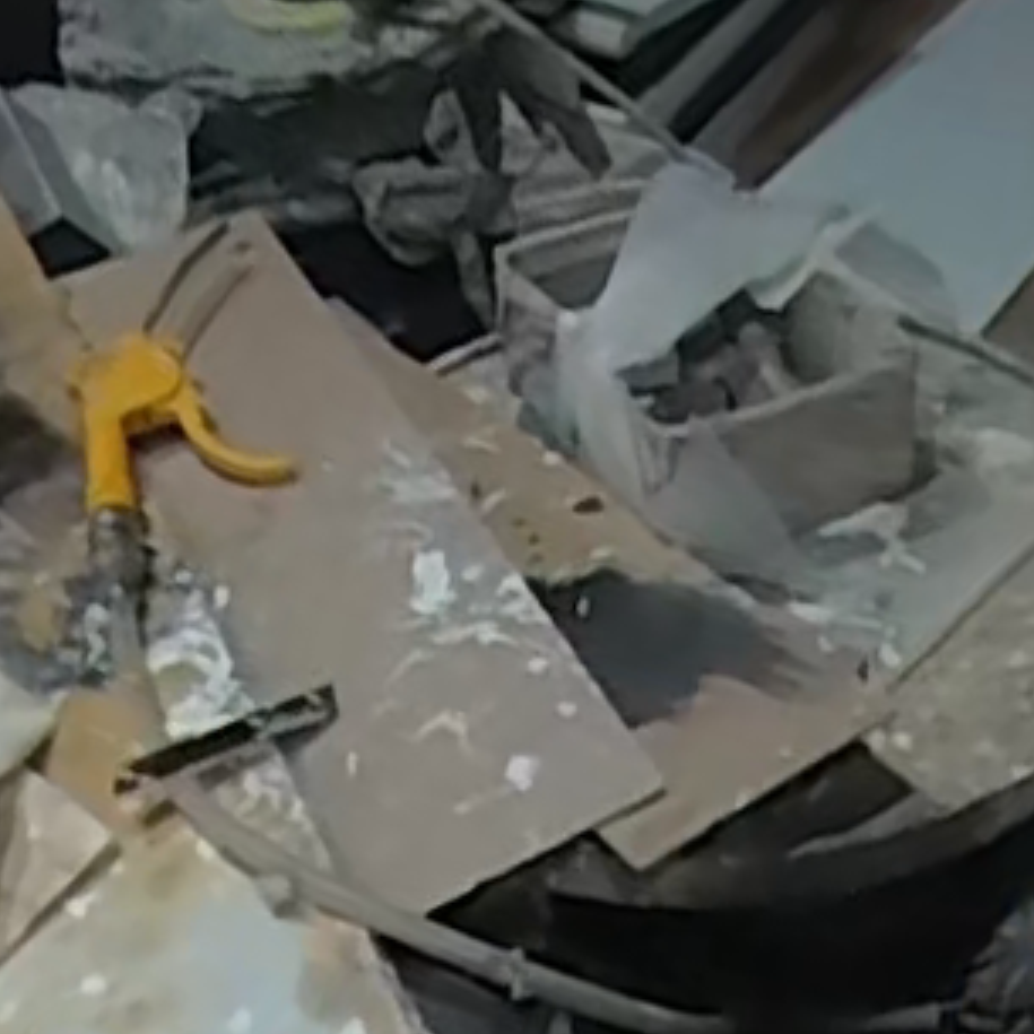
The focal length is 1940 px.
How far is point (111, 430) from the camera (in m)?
0.840
